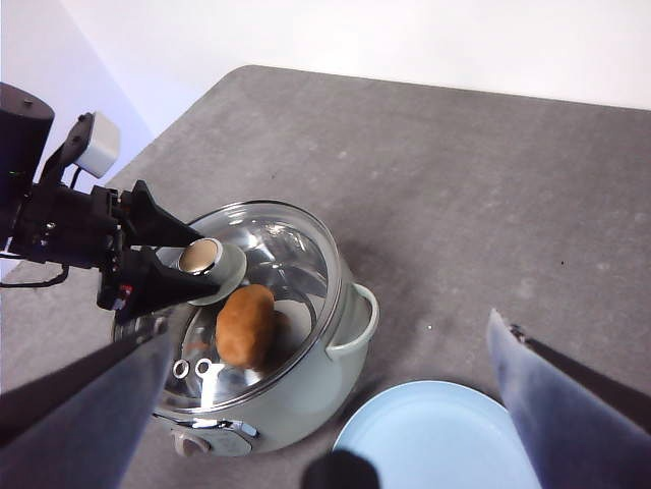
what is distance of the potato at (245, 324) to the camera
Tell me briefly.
From the viewpoint of this photo, the potato at (245, 324) is 46.5 cm away.

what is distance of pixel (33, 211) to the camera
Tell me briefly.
Seen from the camera, pixel (33, 211) lies at a depth of 32.8 cm.

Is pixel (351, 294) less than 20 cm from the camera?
nope

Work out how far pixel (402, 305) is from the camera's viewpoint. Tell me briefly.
Pixel (402, 305) sits 55.3 cm from the camera.

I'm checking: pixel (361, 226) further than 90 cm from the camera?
nope

